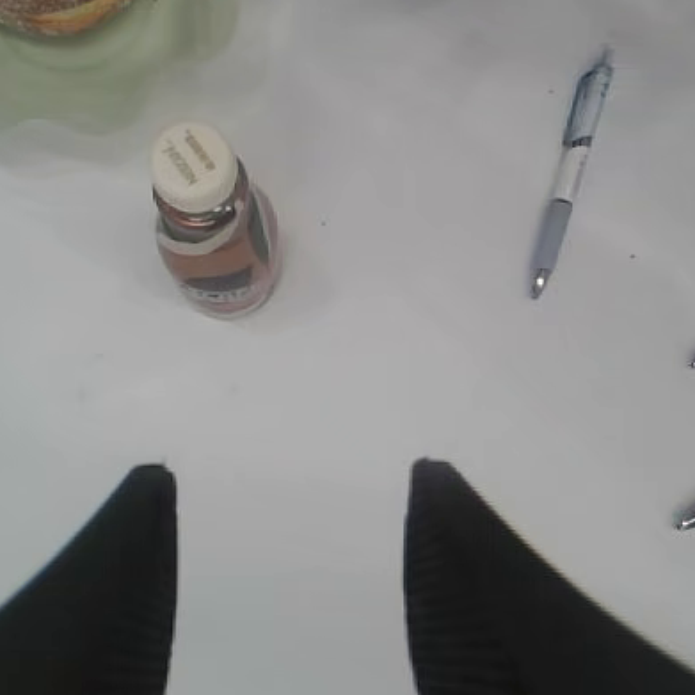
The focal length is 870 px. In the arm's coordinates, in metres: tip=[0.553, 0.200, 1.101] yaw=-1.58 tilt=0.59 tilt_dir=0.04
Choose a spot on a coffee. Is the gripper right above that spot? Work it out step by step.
Coffee: at (212, 219)
Going straight down, the gripper lands at: (301, 504)
Gap right in the image ≈ -0.035 m
Gap up in the image ≈ 0.110 m
Image right, in the arm's axes = (cos(yaw), sin(yaw)) = (cos(-1.58), sin(-1.58)) = (-0.009, -1.000)
Image up, in the arm's axes = (-sin(yaw), cos(yaw)) = (1.000, -0.009)
Move = gap right × image right + gap up × image up = -0.035 × (-0.009, -1.000) + 0.110 × (1.000, -0.009) = (0.110, 0.034) m
Goal = tip + move = (0.553, 0.200) + (0.110, 0.034) = (0.663, 0.234) m
Distance to move = √(0.110² + 0.034²) = 0.115 m
Lined up (within 0.02 m)? 0.115 ≥ 0.02, so no
